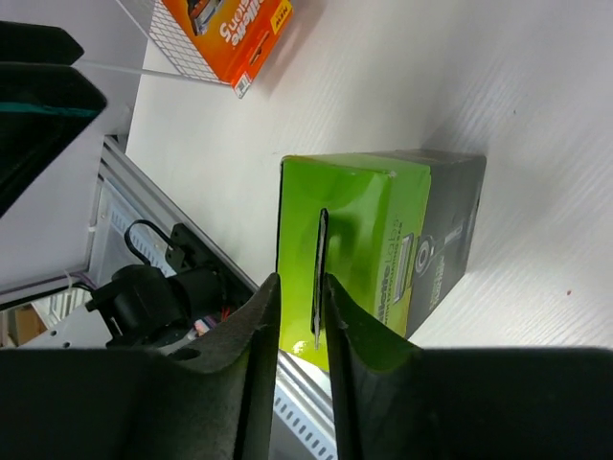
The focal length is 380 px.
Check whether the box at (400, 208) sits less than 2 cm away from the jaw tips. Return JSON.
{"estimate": false}

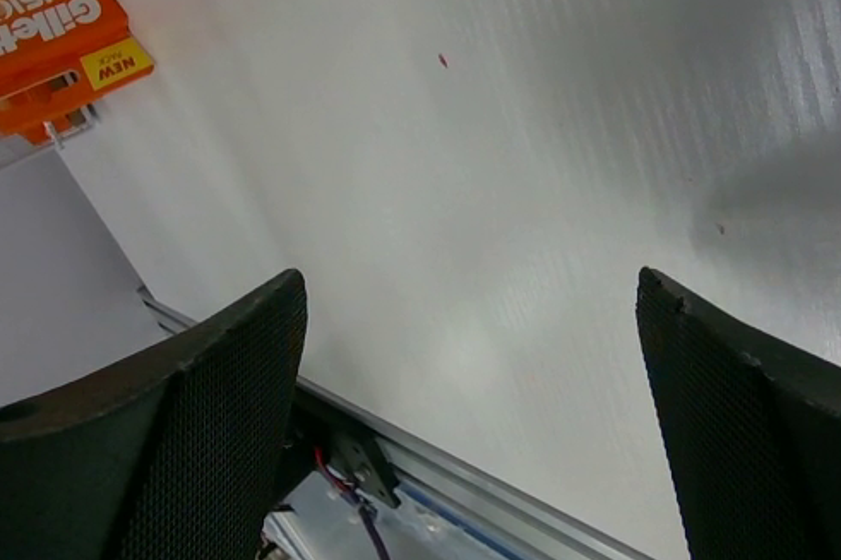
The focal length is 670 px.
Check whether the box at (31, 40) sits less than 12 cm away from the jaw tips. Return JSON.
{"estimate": false}

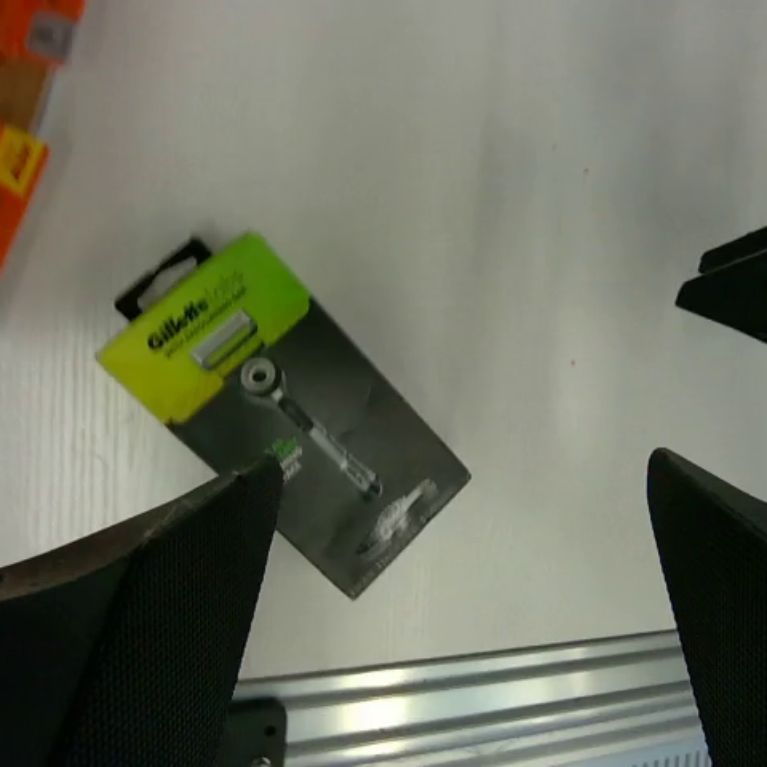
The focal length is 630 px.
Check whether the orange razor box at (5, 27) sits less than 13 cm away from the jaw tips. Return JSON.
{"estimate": false}

